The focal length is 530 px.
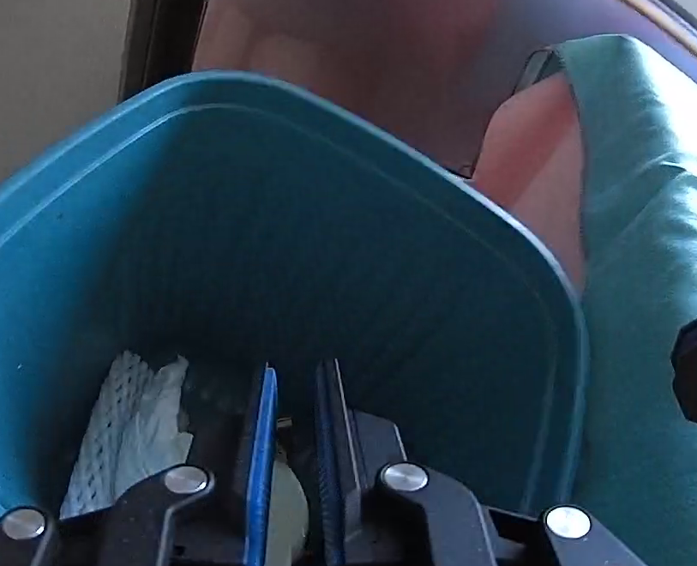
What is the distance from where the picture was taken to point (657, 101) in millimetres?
255

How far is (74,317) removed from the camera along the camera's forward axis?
0.658 feet

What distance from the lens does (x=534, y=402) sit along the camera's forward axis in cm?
18.8

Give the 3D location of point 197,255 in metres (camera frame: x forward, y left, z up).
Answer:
(0.245, 0.072, 0.013)

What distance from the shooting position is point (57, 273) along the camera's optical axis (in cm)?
17.3

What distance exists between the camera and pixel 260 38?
0.510 m

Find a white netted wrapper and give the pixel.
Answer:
(129, 416)

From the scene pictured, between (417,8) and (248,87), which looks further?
(417,8)

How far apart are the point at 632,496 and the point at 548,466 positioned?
41mm

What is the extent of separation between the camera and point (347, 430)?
3.77 inches

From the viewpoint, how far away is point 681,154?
21.4cm

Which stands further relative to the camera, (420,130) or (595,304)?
(420,130)

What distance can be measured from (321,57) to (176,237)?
1.207ft

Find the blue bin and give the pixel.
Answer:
(224, 236)

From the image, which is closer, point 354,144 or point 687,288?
point 687,288

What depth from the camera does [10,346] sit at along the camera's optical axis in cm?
16.1

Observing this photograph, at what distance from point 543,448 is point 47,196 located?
18.5cm

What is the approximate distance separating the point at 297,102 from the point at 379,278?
0.085 metres

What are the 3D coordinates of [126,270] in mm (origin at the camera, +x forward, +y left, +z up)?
(223, 99, 5)
